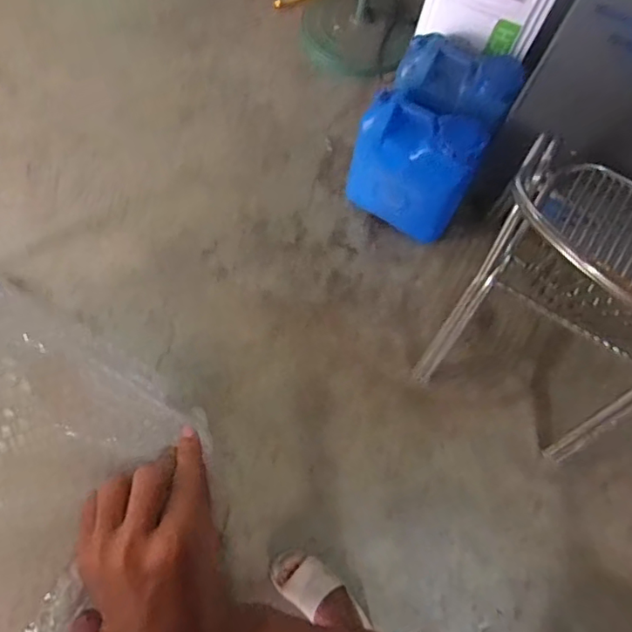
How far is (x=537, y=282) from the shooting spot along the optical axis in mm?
1340

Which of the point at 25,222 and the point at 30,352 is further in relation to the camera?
the point at 25,222

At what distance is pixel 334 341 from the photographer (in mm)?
1644

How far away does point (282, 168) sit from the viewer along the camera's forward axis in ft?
6.130

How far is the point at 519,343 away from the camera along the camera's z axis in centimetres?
170.4

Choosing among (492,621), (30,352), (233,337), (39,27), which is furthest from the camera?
(39,27)

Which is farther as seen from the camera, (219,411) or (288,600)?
(219,411)

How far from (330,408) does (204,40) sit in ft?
5.113

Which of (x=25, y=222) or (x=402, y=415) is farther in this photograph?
(x=25, y=222)

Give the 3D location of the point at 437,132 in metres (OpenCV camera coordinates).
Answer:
(0.322, -0.492, 1.454)

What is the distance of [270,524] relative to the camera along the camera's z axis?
4.766ft

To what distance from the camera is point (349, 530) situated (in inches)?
57.30

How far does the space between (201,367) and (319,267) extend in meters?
0.487

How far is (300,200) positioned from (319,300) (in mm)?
356

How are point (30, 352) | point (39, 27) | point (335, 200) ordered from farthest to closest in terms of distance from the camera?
point (39, 27), point (335, 200), point (30, 352)

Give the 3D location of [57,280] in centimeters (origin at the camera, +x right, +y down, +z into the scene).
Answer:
(-80.7, -11.3, 165.6)

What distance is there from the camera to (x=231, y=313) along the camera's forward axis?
165.3 centimetres

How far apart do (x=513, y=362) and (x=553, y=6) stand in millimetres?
1001

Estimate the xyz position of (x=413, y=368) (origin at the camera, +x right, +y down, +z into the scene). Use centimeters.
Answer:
(28.3, 14.9, 163.6)

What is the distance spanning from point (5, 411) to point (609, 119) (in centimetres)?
154.5

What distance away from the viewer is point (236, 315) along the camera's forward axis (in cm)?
165.0

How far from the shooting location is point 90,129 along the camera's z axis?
1.936 metres

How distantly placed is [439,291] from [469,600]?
832mm
